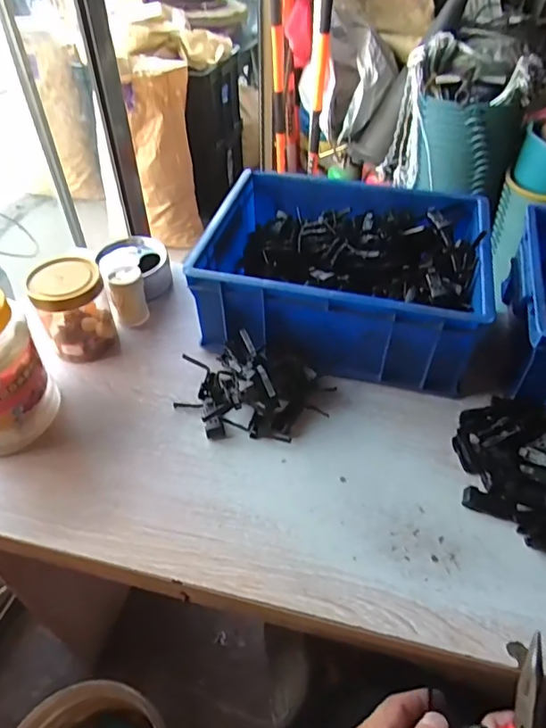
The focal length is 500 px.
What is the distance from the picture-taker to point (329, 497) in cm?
50.6

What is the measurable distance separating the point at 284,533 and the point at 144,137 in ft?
5.583

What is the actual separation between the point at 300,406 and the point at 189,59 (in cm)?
184.6

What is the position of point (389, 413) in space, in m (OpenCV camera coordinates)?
(0.137, 0.058, 0.585)

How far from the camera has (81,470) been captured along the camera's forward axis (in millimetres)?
538

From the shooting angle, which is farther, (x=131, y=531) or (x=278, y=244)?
(x=278, y=244)

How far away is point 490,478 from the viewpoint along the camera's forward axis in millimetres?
504

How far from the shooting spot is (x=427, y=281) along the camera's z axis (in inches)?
22.86

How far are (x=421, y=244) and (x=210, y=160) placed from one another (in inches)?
65.20

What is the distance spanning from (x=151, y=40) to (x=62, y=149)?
61.4cm

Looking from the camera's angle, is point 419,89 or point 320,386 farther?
point 419,89

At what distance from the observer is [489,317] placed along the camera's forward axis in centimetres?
50.7

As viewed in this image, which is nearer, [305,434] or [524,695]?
[524,695]

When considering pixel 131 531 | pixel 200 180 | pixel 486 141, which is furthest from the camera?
pixel 200 180

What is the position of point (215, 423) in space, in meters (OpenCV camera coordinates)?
(-0.064, 0.066, 0.558)

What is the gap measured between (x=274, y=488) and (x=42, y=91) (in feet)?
6.976

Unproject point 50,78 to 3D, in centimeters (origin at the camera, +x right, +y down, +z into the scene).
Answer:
(-87.7, -112.7, 196.8)

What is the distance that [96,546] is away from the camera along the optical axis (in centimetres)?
47.5

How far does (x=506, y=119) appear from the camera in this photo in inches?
51.79

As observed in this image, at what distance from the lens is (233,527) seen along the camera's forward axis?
1.585 feet

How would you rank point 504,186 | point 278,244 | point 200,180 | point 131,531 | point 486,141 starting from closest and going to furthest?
point 131,531 < point 278,244 < point 486,141 < point 504,186 < point 200,180

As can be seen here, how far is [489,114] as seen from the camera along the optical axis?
1.327 m

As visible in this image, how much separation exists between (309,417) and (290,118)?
179.6 cm
